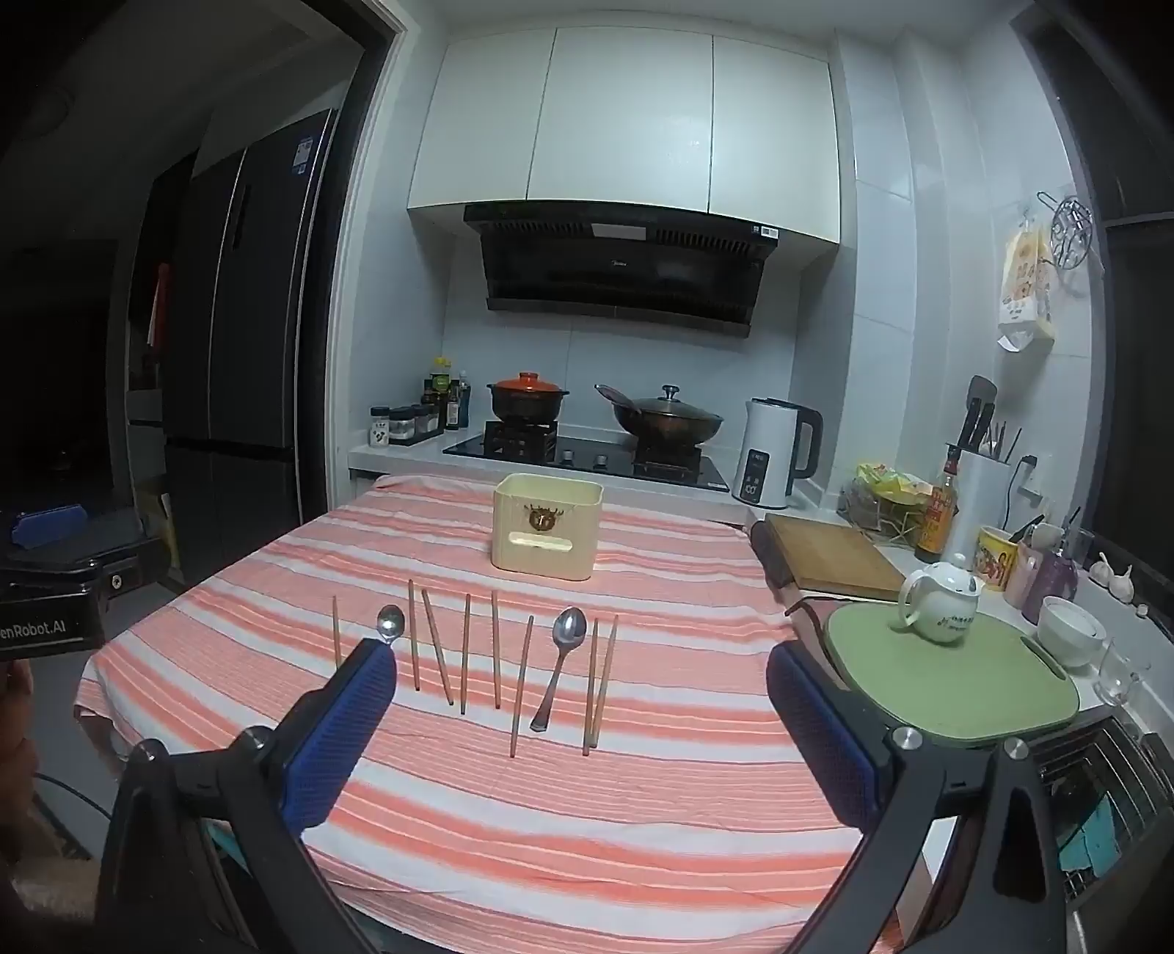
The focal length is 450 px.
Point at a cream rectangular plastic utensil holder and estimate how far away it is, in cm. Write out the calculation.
Location: (544, 518)
Edges: (493, 520), (597, 532)
Size in the image = √((597 - 493)² + (532 - 520)²) = 105 px
Real size ≈ 15.9 cm
Depth = focal length × real size / size in the image = 450 × 15.9 / 105 = 68.1 cm
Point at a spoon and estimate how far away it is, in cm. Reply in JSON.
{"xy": [569, 630], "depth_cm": 53.2}
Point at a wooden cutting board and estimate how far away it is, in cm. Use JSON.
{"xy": [829, 558], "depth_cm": 66.0}
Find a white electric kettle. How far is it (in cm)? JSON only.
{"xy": [768, 472], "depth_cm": 95.1}
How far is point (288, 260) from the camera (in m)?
0.917
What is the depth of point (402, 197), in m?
1.035
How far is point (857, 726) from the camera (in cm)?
7.0
